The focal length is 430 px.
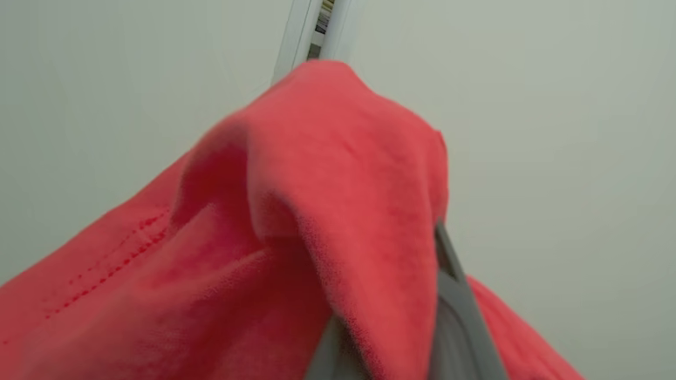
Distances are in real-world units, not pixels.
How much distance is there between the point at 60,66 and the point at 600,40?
0.674 metres

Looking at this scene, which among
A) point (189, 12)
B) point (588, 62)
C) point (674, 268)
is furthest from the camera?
point (674, 268)

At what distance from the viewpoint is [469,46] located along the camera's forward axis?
21.39 inches

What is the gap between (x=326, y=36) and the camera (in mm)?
515

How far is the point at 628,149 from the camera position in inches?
24.84

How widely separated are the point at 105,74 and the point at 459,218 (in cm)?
45.3

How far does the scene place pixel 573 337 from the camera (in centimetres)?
69.2

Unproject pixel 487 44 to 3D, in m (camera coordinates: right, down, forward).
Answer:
(0.196, -0.196, 0.546)

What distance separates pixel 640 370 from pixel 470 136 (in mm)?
627

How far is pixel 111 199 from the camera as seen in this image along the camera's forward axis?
503 millimetres

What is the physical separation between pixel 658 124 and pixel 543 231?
274mm

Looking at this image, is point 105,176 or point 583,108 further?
point 583,108

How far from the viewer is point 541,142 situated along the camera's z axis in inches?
23.49

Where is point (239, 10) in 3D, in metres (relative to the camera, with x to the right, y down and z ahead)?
(-0.106, -0.196, 0.488)

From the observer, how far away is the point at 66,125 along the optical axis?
0.477 m

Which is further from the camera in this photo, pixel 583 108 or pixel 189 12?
pixel 583 108

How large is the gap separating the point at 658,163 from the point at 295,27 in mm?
627

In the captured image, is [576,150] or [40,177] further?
[576,150]

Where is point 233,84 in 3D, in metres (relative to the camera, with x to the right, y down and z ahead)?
(-0.116, -0.118, 0.504)

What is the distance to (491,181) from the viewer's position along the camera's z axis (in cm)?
59.5

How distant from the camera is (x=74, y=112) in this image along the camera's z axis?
477mm

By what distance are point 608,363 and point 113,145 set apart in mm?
862

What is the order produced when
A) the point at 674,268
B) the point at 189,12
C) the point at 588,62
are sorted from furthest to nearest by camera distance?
the point at 674,268 → the point at 588,62 → the point at 189,12
